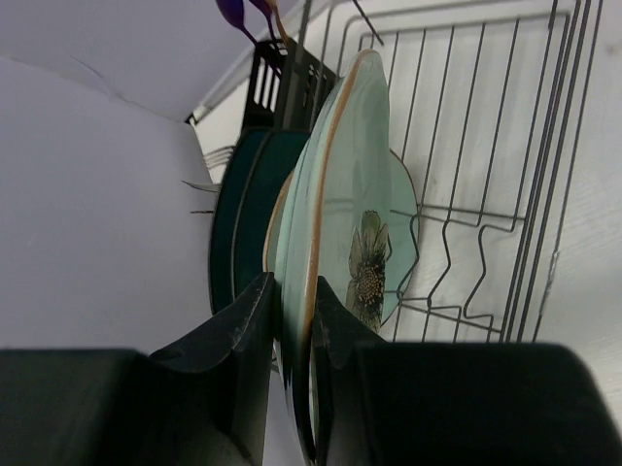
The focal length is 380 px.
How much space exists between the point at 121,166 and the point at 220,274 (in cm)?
28.5

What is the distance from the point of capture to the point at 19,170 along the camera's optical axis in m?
0.389

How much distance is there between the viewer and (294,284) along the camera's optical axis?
12.5 cm

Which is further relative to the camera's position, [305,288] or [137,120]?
[137,120]

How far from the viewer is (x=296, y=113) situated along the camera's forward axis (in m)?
0.399

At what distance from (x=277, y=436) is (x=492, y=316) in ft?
1.027

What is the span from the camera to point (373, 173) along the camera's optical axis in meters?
0.237

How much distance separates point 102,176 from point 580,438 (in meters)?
0.528

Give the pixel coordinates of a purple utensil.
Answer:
(233, 12)

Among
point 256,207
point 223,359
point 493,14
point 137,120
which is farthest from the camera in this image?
point 137,120

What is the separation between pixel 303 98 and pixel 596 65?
10.84 inches

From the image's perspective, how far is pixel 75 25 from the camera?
43.3 centimetres

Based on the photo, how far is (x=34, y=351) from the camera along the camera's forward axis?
3.4 centimetres

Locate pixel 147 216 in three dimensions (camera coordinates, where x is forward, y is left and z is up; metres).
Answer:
(0.499, 0.211, 0.029)

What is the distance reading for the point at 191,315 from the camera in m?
0.483

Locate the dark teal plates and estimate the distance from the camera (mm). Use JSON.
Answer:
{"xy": [238, 223], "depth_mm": 305}

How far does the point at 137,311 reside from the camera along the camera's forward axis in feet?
1.392

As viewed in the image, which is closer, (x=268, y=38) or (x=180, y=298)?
(x=268, y=38)

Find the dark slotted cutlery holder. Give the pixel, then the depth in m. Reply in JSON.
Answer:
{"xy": [287, 87], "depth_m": 0.382}

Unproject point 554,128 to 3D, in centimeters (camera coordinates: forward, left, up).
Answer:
(35.8, -23.6, 10.6)
